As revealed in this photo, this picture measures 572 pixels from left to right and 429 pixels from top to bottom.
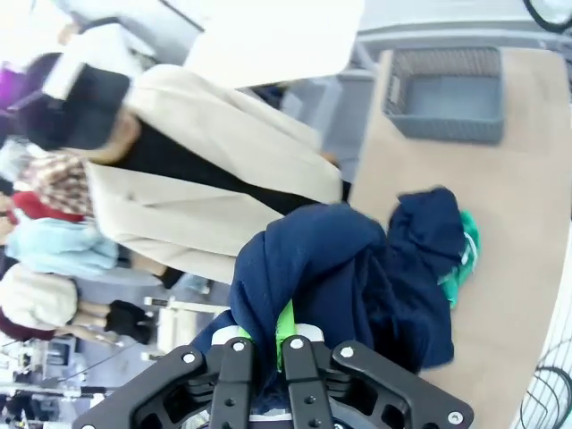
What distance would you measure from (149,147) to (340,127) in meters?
1.631

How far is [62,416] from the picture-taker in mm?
4277

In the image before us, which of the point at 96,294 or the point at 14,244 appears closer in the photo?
the point at 14,244

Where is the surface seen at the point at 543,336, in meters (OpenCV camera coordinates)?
(0.557, 0.258, 0.513)

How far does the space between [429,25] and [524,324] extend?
1.981 meters

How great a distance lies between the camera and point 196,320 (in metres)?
2.263

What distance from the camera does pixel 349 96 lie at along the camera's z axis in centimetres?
209.6

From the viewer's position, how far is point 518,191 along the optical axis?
624 mm

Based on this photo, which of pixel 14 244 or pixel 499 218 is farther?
pixel 14 244

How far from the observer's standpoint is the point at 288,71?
1.192m

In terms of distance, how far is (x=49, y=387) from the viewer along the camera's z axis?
1.154 meters

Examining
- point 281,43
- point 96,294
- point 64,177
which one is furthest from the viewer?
point 96,294

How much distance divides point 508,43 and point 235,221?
193.7cm

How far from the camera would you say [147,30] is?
2.705m

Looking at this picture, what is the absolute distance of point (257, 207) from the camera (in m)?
0.829

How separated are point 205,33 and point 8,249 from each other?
5.654 feet

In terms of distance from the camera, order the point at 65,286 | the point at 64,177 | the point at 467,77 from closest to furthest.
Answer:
the point at 467,77
the point at 64,177
the point at 65,286

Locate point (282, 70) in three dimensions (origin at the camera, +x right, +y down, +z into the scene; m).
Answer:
(-0.019, -0.590, 1.214)

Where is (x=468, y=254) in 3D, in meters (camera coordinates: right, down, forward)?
(0.392, 0.079, 0.627)

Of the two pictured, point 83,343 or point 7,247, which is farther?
point 83,343

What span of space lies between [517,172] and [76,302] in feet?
9.926

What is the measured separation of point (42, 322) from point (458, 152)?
2933mm

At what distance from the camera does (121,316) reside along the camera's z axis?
2648 mm
